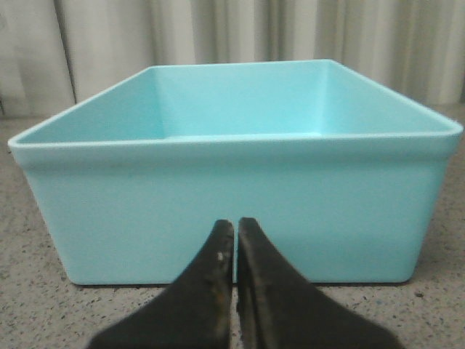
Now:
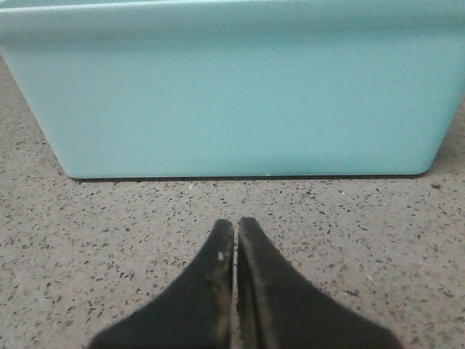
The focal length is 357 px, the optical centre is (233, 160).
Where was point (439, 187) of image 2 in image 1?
[422, 295]
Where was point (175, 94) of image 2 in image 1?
[178, 211]
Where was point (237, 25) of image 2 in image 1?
[233, 158]
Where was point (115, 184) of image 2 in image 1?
[115, 290]
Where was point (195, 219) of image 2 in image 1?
hidden
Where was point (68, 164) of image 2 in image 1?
[71, 269]
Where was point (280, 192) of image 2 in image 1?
hidden
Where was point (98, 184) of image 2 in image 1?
[99, 290]
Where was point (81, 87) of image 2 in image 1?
[94, 205]
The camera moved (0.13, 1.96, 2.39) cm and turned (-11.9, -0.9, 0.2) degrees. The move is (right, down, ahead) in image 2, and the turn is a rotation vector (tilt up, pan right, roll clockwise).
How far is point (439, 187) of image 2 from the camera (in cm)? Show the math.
In image 1: (422, 295)
Lens distortion: small
With the camera's turn undone = (422, 295) rotated by (11.9, 0.9, -0.2) degrees = (419, 215)
Shift in y = 215 - 187 = 28 px
Pixels from centre = 215 - 160 = 55 px
Depth = (focal length * move down - pixels from centre * move ahead) / shift = (357 * 1.96 - 55 * 2.39) / 28 = (699.72 - 131.45) / 28 = 568.27 / 28 = 20.3 cm
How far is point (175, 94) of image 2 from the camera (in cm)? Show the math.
In image 1: (178, 211)
Lens distortion: small
With the camera's turn undone = (178, 211) rotated by (11.9, 0.9, -0.2) degrees = (184, 137)
Shift in y = 137 - 94 = 43 px
Pixels from centre = 137 - 160 = -23 px
Depth = (focal length * move down - pixels from centre * move ahead) / shift = (357 * 1.96 - (-23) * 2.39) / 43 = (699.72 - (-54.97)) / 43 = 754.69 / 43 = 17.6 cm
